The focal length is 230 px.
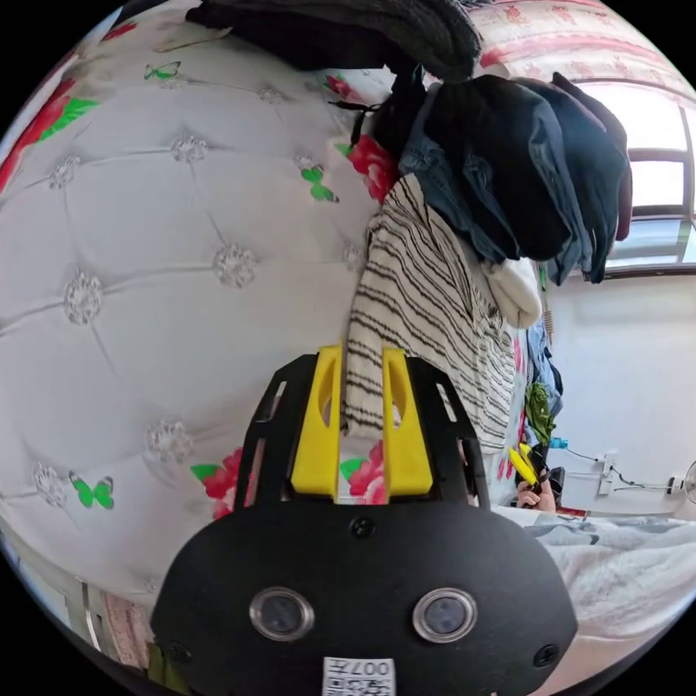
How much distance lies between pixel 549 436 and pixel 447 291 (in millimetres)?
1150

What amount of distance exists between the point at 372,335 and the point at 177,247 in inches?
7.72

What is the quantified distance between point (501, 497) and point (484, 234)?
2.992 ft

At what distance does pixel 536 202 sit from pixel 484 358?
0.992 feet

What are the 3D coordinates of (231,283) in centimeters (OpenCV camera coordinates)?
(-9.2, -5.0, 16.7)

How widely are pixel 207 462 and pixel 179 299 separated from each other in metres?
0.122

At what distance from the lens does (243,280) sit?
172 mm

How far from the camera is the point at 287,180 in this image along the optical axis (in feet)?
0.639

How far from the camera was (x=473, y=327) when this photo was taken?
39.3 cm

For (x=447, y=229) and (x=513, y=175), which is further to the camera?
(x=447, y=229)

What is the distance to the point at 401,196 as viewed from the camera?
28.4cm

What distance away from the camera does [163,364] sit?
134 millimetres

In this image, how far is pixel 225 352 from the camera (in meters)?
0.163

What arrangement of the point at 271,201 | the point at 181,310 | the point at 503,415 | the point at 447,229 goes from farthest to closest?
the point at 503,415 > the point at 447,229 > the point at 271,201 > the point at 181,310

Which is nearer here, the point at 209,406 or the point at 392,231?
the point at 209,406

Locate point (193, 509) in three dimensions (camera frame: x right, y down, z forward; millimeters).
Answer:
(-124, 125, 132)

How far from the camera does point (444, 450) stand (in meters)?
0.068

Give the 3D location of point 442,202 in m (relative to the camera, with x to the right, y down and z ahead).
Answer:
(0.163, -0.260, 0.343)

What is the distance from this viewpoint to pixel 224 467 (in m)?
0.154

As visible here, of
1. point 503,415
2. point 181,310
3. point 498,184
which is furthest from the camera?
point 503,415

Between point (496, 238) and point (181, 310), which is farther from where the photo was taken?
point (496, 238)

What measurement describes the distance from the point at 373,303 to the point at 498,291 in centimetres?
45.6

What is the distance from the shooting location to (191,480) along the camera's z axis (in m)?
0.136
